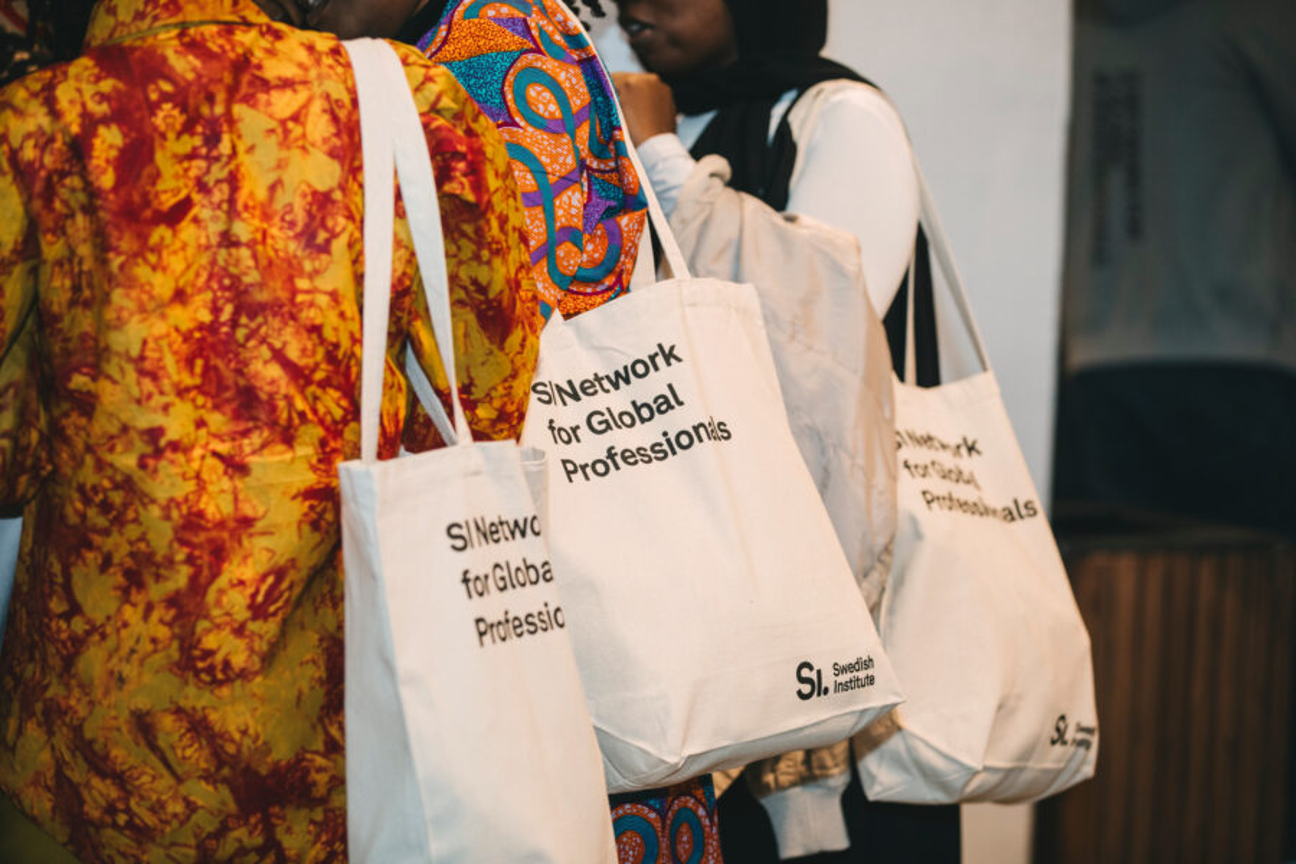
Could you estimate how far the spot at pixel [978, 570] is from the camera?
2.16 m

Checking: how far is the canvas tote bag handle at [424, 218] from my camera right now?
1.64 m

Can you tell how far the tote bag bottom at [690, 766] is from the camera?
1.75 m

